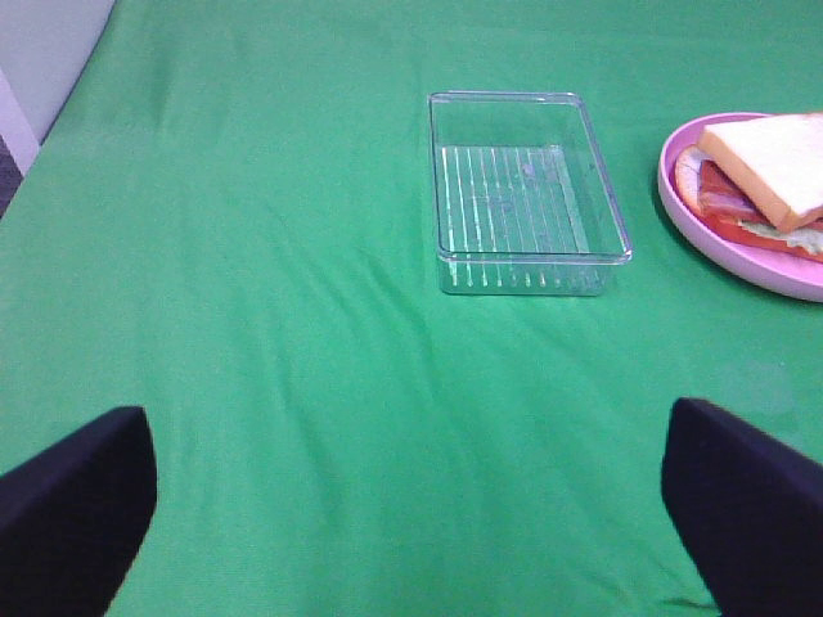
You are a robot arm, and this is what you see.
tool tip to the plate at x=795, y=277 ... 435 millimeters
